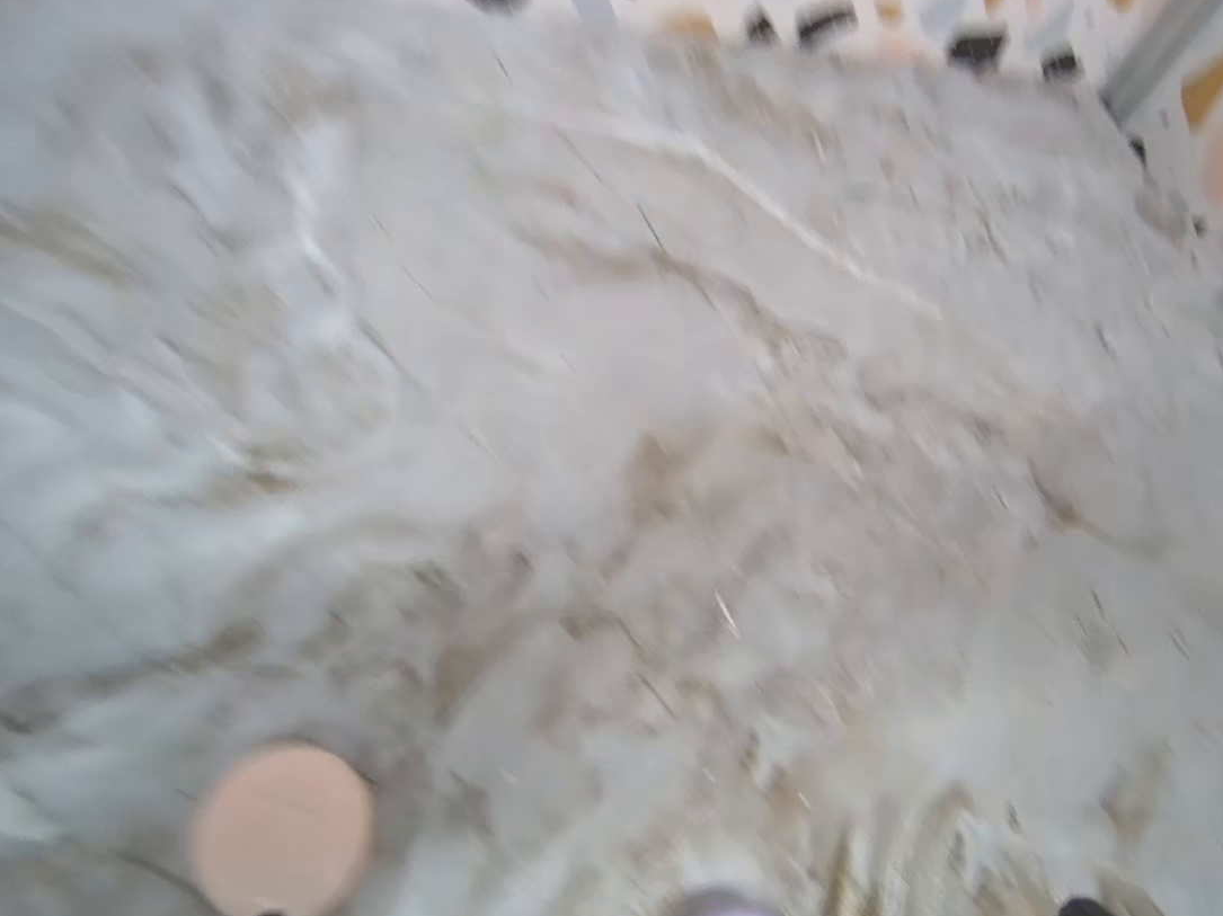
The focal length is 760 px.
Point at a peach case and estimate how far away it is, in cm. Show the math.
Position in the image: (282, 833)
Opposite edges: (219, 778), (346, 895)
Apparent size = √((346 − 219)² + (895 − 778)²) = 173 px
Real size ≈ 5.2 cm
Distance = focal length × real size / apparent size = 760 × 5.2 / 173 = 22.8 cm
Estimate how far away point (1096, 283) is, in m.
0.530
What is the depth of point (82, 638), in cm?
25.8
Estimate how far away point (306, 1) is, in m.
0.431
